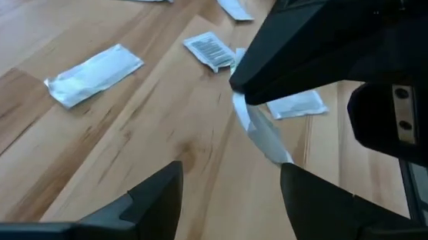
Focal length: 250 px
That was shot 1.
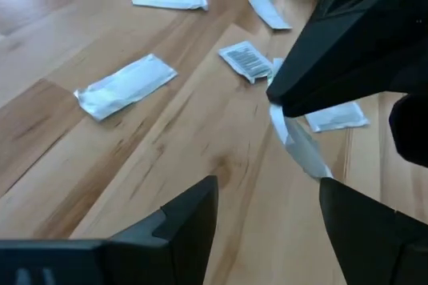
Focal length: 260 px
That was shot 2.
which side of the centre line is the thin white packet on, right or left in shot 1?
Left.
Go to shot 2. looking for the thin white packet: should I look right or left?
Left.
